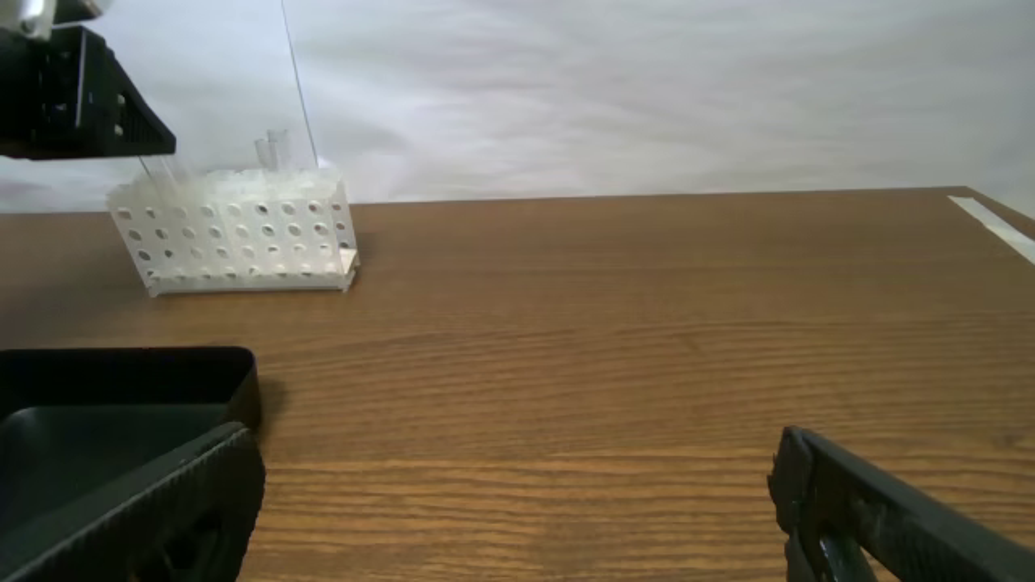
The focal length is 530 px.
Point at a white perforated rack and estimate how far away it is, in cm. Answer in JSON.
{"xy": [228, 231], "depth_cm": 43.5}
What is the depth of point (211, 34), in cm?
52.5
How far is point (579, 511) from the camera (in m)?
0.276
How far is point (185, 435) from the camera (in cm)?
32.3
